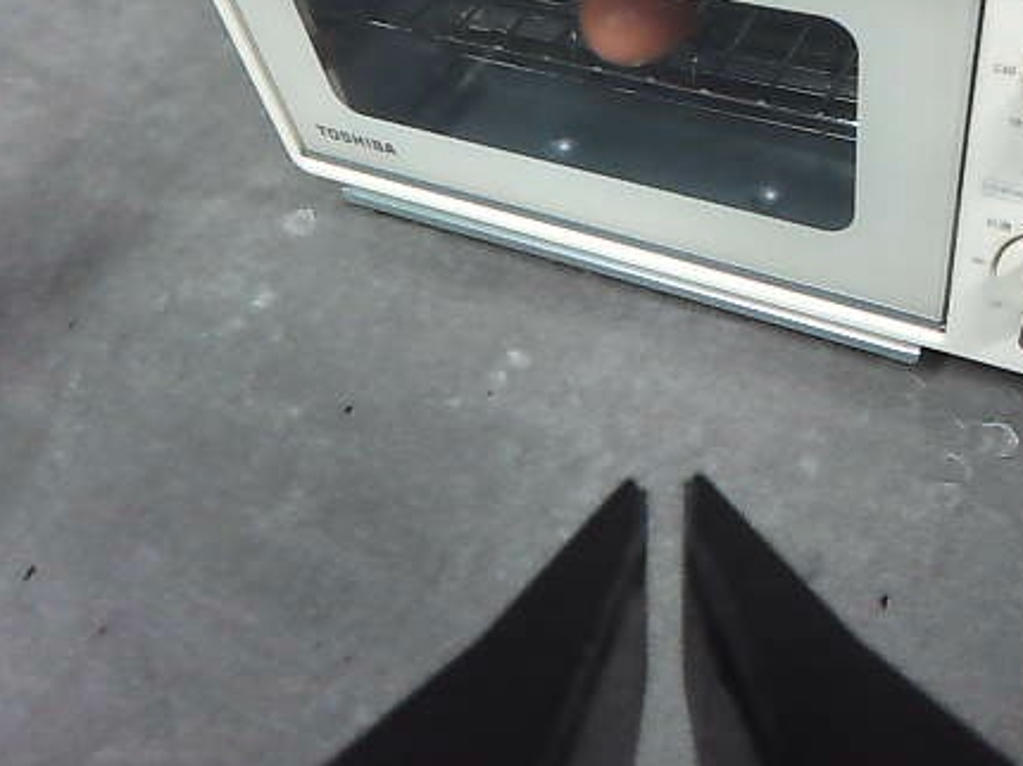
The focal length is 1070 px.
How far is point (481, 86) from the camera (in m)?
0.520
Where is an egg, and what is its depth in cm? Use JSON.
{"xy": [636, 24], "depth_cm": 38.8}
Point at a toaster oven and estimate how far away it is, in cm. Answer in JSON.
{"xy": [838, 13], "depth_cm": 30.1}
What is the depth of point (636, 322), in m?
0.437
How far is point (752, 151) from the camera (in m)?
0.468
